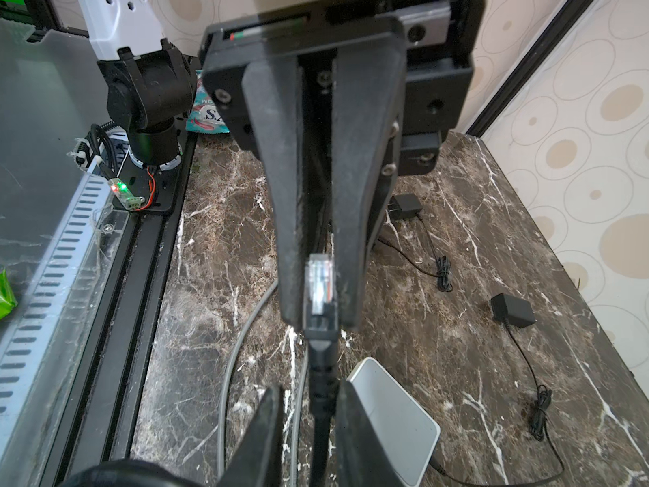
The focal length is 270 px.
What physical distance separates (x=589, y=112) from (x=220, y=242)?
0.75m

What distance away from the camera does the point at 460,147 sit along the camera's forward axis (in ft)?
2.34

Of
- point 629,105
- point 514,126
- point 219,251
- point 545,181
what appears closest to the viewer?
point 219,251

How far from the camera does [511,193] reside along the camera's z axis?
66.5cm

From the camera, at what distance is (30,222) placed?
0.30 m

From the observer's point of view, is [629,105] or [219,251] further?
[629,105]

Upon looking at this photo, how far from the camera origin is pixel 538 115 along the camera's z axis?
673 mm

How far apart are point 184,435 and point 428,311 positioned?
0.33 meters

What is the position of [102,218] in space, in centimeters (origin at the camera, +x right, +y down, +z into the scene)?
(-28.1, -2.9, 32.7)

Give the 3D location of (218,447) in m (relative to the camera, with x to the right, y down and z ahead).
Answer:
(-0.100, 0.178, 0.252)

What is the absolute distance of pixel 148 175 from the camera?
37.0 centimetres

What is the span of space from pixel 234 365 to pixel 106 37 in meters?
0.34

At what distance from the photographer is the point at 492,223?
57.5cm

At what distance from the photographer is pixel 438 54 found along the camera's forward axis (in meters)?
0.10

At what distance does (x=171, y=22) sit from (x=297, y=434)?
0.70 metres

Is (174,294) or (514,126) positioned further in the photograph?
(514,126)

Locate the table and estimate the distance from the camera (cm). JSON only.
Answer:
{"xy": [467, 295], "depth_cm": 45.1}

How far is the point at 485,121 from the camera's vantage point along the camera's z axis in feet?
2.57
